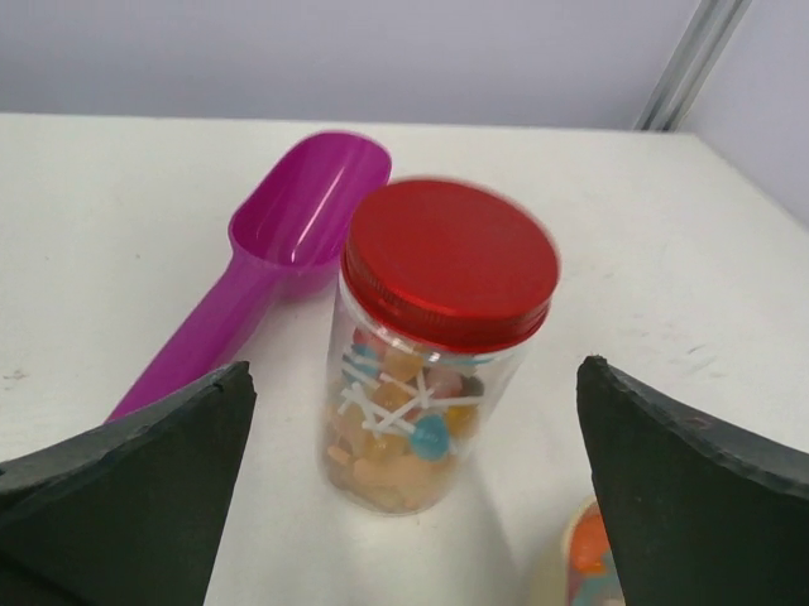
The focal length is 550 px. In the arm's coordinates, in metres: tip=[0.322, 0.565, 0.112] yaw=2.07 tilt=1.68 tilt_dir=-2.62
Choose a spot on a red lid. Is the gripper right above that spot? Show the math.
Red lid: at (450, 253)
Going straight down, the gripper lands at: (414, 372)
Gap right in the picture ≈ 0.005 m
Gap up in the picture ≈ 0.024 m
Picture right, in the arm's axes = (cos(yaw), sin(yaw)) = (cos(2.07), sin(2.07)) = (-0.479, 0.878)
Picture up, in the arm's axes = (-sin(yaw), cos(yaw)) = (-0.878, -0.479)
Move = gap right × picture right + gap up × picture up = 0.005 × (-0.479, 0.878) + 0.024 × (-0.878, -0.479) = (-0.023, -0.007) m
Target = tip + move = (0.322, 0.565) + (-0.023, -0.007) = (0.299, 0.558) m
Length of the move = √((-0.023)² + (-0.007)²) = 0.024 m
Lined up (within 0.02 m)? 0.024 ≥ 0.02, so no
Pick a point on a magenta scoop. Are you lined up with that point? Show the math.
Magenta scoop: at (290, 221)
Going straight down, the gripper lands at: (414, 372)
Gap right in the picture ≈ -0.056 m
Gap up in the picture ≈ 0.149 m
Picture right, in the arm's axes = (cos(yaw), sin(yaw)) = (cos(2.07), sin(2.07)) = (-0.479, 0.878)
Picture up, in the arm's axes = (-sin(yaw), cos(yaw)) = (-0.878, -0.479)
Move = gap right × picture right + gap up × picture up = -0.056 × (-0.479, 0.878) + 0.149 × (-0.878, -0.479) = (-0.104, -0.121) m
Target = tip + move = (0.322, 0.565) + (-0.104, -0.121) = (0.218, 0.444) m
Length of the move = √((-0.104)² + (-0.121)²) = 0.160 m
Lined up (within 0.02 m)? 0.160 ≥ 0.02, so no
